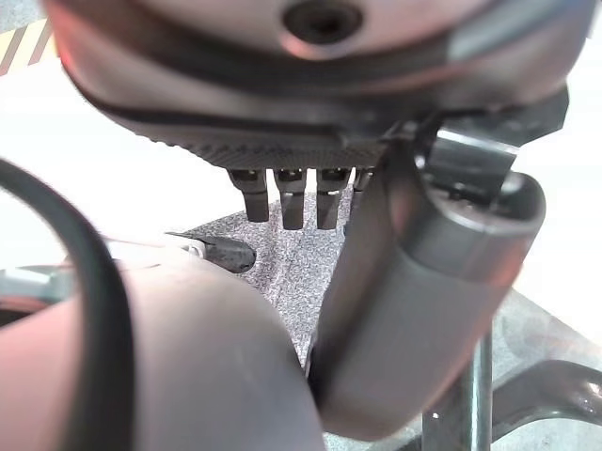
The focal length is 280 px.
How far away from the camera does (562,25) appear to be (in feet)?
0.13

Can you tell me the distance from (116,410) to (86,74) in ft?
0.22

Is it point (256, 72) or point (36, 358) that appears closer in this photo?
point (256, 72)

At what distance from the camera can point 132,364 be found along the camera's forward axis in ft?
0.21

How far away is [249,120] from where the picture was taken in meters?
0.06

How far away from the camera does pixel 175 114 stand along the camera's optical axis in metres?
0.06

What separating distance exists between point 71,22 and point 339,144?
50 mm

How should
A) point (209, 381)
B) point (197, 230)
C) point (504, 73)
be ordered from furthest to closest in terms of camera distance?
1. point (197, 230)
2. point (209, 381)
3. point (504, 73)

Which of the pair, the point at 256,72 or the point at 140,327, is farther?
the point at 140,327

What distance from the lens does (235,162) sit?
81mm

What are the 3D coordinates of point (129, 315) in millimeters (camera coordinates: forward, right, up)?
(94, -62, -25)

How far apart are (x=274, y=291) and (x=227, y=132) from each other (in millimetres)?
571

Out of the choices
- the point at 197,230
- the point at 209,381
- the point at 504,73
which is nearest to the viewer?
the point at 504,73

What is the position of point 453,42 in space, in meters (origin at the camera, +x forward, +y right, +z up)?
(0.043, 0.021, 0.030)

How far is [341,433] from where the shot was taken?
0.10 meters

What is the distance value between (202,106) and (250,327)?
0.206ft

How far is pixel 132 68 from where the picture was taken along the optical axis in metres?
0.05

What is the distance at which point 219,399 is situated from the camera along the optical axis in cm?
6.7

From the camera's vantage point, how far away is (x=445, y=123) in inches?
2.07

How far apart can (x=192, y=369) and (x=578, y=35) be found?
0.317 feet

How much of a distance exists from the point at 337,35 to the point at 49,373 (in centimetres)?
9.9

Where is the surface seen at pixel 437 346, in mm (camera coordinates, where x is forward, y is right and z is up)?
(69, 29, -26)

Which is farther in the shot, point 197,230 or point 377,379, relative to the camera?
point 197,230
